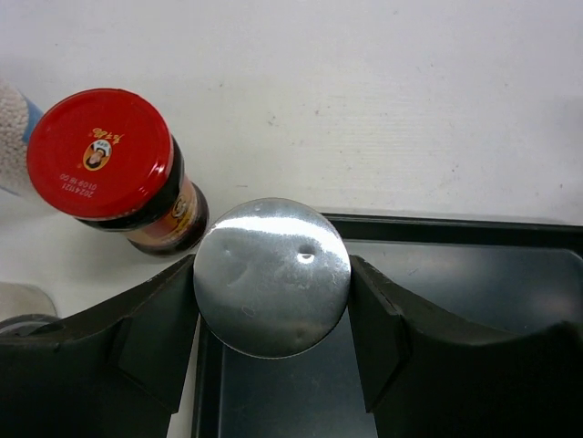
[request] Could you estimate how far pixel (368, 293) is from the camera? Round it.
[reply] 4 in
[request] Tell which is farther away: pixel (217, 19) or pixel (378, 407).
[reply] pixel (217, 19)
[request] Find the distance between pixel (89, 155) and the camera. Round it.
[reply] 6 in
